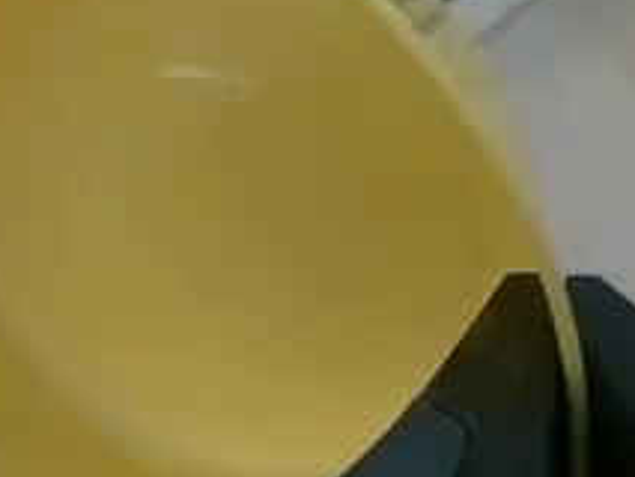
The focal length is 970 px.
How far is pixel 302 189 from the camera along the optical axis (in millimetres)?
141

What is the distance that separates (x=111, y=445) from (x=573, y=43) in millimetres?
235

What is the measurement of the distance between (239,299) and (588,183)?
0.180 metres

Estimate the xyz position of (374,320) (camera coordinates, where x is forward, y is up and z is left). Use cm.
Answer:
(14.3, -1.2, -0.9)

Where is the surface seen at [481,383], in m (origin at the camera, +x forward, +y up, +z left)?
(0.078, -0.011, -0.013)

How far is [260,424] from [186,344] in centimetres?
1.7

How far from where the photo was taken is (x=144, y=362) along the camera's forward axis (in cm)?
16.1

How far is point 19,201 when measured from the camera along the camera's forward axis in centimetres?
15.7

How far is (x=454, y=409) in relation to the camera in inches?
2.91

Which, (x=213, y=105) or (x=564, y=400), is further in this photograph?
(x=213, y=105)

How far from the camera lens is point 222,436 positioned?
6.30 inches

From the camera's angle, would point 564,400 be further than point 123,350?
No

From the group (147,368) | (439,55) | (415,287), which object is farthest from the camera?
(147,368)

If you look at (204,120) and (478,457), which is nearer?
(478,457)

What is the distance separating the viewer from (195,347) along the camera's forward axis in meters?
0.158

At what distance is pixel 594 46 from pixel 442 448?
0.953 ft

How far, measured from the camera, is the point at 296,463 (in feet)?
0.507

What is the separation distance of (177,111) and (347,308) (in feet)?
0.124

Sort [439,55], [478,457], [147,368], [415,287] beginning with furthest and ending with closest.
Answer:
[147,368], [415,287], [439,55], [478,457]

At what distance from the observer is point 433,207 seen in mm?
131

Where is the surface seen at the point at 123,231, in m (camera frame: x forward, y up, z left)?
(0.154, 0.001, 0.029)

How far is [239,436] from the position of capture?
0.159 metres

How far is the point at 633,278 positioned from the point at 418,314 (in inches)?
6.33
